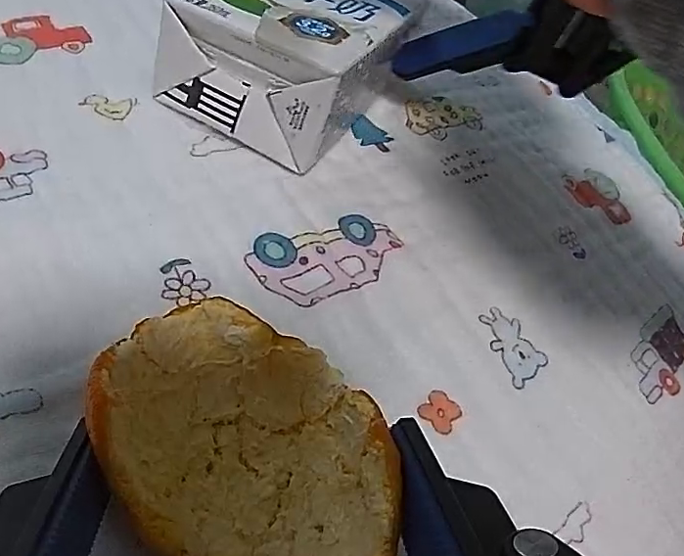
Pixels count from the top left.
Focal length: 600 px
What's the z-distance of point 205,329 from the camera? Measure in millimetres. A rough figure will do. 115 mm.
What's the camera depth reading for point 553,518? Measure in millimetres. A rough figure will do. 149 mm.
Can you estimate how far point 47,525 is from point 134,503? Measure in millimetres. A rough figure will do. 21 mm.
